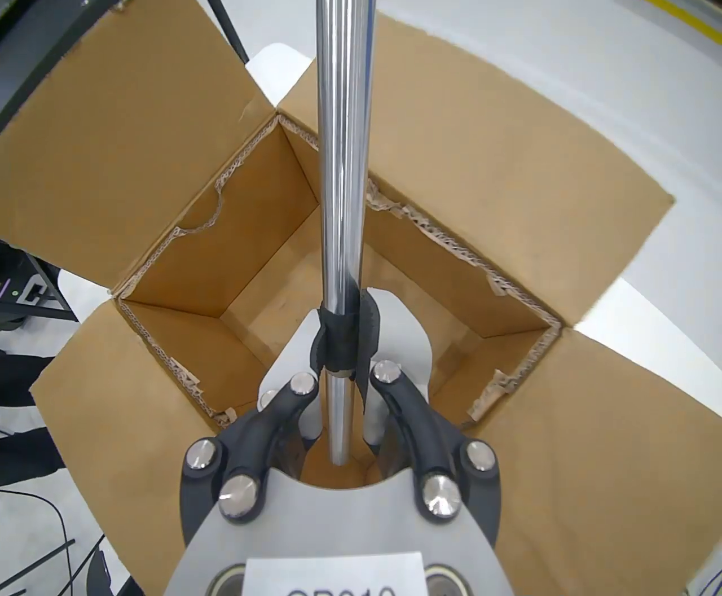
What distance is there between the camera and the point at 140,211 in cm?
21.7

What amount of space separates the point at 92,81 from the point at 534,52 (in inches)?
64.93

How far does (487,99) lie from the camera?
19.8cm

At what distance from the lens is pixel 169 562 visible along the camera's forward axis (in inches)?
7.33

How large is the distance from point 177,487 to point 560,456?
0.861 feet

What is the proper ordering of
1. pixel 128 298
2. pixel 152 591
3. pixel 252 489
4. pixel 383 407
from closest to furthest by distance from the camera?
pixel 252 489 < pixel 383 407 < pixel 152 591 < pixel 128 298

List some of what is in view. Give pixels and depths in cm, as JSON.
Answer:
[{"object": "rod", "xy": [341, 168], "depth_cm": 8.6}]

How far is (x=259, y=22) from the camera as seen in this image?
1.269 metres

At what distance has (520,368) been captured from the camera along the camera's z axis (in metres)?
0.190

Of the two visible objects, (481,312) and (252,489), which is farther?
(481,312)

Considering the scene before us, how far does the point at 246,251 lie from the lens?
33.2 cm

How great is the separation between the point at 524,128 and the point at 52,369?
44.0 centimetres

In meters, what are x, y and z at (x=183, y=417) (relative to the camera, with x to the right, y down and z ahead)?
(-0.129, 0.092, 0.208)

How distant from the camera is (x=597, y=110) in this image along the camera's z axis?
996 mm

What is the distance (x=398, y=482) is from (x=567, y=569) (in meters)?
0.170

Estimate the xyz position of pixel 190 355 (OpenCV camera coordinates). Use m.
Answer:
(-0.155, 0.055, 0.262)

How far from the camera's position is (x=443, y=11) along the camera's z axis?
117.4cm

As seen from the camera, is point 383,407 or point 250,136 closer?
point 383,407
